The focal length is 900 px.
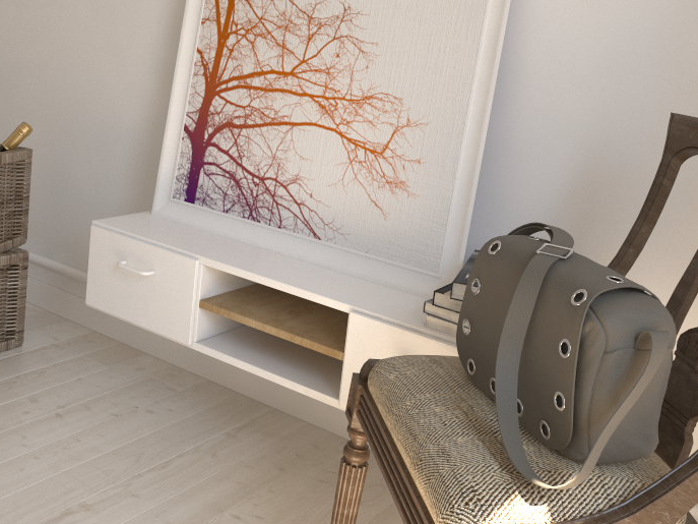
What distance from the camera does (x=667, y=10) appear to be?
1632mm

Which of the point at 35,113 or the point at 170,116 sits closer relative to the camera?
the point at 170,116

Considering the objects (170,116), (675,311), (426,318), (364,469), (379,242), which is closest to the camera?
(675,311)

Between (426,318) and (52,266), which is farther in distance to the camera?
(52,266)

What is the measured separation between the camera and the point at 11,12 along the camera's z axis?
2.68m

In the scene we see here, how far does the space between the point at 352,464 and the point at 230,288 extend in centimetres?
66

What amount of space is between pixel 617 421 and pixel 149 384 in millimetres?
1541

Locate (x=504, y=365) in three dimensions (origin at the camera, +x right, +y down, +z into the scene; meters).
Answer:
(0.20, 0.13, 1.17)

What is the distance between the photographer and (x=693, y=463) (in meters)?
1.09

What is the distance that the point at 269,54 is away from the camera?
2.03 metres

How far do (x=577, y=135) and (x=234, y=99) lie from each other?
0.80m

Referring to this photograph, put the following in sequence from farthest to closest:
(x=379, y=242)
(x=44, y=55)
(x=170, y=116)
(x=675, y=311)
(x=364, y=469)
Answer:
1. (x=44, y=55)
2. (x=170, y=116)
3. (x=379, y=242)
4. (x=364, y=469)
5. (x=675, y=311)

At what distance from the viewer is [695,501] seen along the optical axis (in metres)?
1.09

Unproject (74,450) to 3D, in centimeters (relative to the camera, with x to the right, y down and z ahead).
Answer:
(-59, 40, 200)

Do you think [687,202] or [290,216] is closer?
[687,202]

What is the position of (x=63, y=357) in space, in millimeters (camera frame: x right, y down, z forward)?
(-768, 254, 2454)

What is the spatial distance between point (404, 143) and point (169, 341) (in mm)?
992

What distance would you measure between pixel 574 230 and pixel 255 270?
0.66 m

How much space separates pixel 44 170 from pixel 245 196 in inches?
36.7

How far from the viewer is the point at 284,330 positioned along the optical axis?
1.85 metres

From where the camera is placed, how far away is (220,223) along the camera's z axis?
2.13 m

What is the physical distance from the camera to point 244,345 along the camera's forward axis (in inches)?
79.0

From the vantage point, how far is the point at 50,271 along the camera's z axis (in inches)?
108
